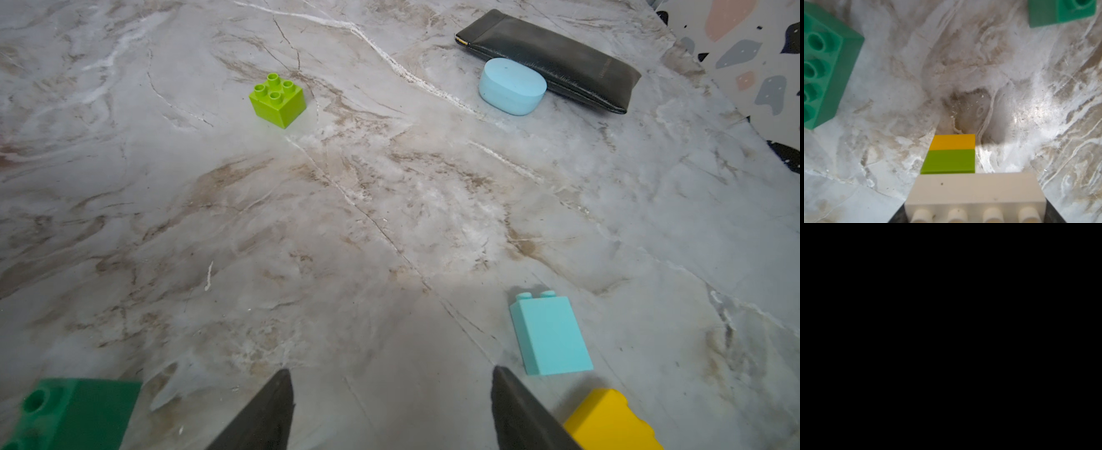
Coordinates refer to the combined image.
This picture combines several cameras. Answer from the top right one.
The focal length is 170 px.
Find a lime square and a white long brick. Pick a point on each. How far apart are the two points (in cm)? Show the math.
Lime square: pixel (948, 162), depth ≈ 10.1 cm
White long brick: pixel (973, 185), depth ≈ 8.2 cm
Offset in the image plane ≈ 1.6 cm
Depth offset = 10.1 − 8.2 = 1.9 cm
Total distance = √(offset in the image plane² + depth offset²) = √(1.6² + 1.9²) = 2.5 cm
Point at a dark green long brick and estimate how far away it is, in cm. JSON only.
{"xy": [805, 62], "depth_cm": 8.8}
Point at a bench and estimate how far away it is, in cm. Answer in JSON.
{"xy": [1078, 109], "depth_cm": 12.3}
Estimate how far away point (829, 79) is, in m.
0.096
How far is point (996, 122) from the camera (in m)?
0.127
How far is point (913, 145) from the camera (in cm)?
13.3
